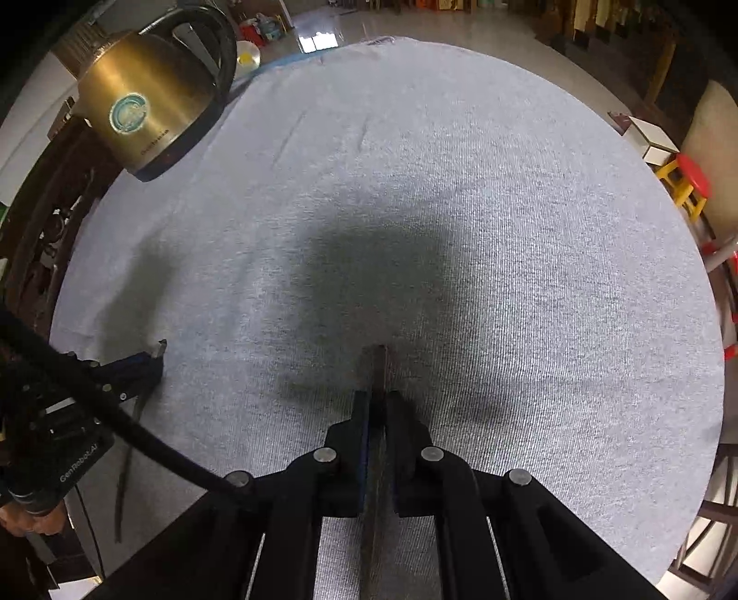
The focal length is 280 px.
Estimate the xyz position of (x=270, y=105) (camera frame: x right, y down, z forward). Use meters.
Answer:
(-0.107, -0.227, 0.213)

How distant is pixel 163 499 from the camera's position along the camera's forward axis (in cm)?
12.9

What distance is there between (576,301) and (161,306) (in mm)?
267

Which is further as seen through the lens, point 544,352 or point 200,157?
point 200,157

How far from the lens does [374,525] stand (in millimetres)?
109

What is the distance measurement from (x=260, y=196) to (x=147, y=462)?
21.0cm

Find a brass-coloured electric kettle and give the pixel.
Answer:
(143,116)

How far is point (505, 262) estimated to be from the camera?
5.12 inches

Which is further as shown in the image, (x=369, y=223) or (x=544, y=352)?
(x=369, y=223)

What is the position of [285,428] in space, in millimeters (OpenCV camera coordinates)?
(-43, 51, 129)

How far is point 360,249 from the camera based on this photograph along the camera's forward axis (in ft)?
0.480

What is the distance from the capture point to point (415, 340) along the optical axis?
12.9 cm

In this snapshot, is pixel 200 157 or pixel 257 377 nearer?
pixel 257 377

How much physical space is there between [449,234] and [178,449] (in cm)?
20.8

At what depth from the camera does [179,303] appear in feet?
0.536

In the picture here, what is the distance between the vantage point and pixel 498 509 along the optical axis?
62mm

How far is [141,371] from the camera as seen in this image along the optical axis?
0.139 m

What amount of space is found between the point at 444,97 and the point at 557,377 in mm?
222
